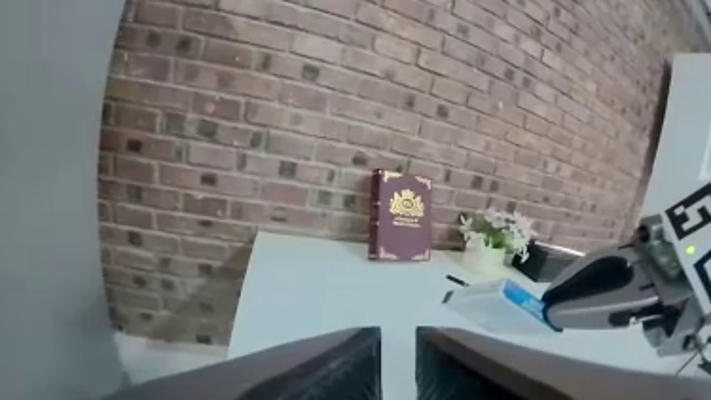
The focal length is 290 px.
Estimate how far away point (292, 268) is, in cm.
55.0
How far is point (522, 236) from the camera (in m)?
0.709
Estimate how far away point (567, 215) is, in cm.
107.0
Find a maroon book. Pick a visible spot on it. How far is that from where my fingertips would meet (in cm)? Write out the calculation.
Where the fingertips would meet: at (410, 311), depth: about 11.0 cm
Maroon book: at (401, 200), depth: about 70.0 cm
Forward = object depth - fingertip depth = 70.0 - 11.0 = 59.0 cm
Right of the fingertips: about 1.7 cm
Down from the fingertips: about -0.4 cm
Distance = sqrt(forward^2 + right^2 + down^2) = sqrt(59.0^2 + 1.7^2 + (-0.4)^2) = 59.0 cm
